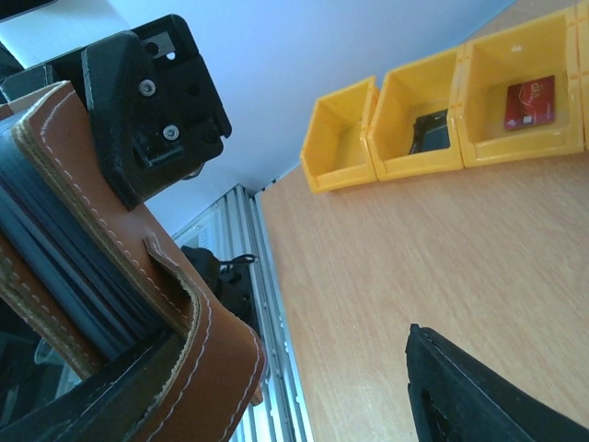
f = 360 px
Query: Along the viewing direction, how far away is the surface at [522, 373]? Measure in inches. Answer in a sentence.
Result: From the lens, the surface at [522, 373] is about 13.0 in away.
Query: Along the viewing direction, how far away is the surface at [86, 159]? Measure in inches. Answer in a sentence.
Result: From the lens, the surface at [86, 159] is about 4.2 in away.
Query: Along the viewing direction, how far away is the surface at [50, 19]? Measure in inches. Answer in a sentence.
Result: From the lens, the surface at [50, 19] is about 7.9 in away.
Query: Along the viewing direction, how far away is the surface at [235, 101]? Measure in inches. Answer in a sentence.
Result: From the lens, the surface at [235, 101] is about 27.0 in away.
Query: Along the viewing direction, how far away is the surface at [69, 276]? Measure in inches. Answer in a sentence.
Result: From the lens, the surface at [69, 276] is about 3.5 in away.
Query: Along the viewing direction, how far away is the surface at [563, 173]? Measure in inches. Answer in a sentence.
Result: From the lens, the surface at [563, 173] is about 15.8 in away.
